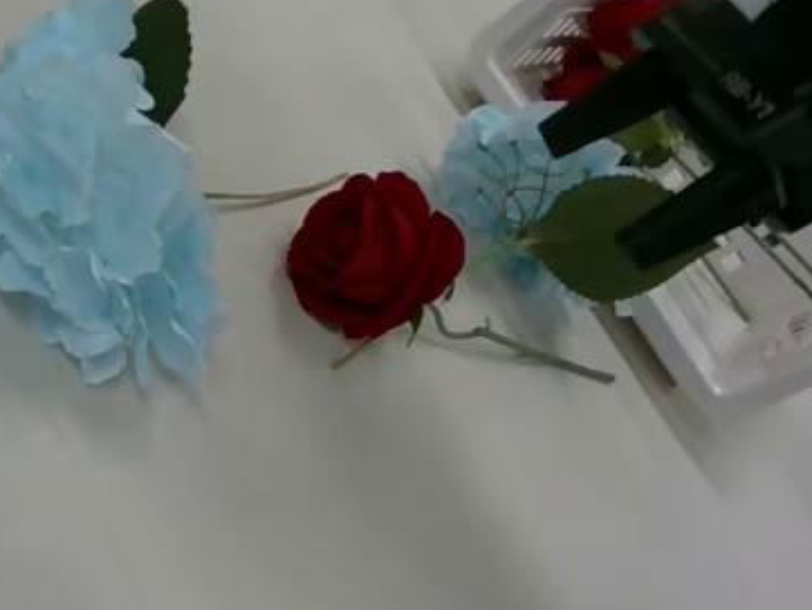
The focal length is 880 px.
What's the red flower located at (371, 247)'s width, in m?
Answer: 0.086m
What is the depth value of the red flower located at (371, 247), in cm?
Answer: 44.3cm
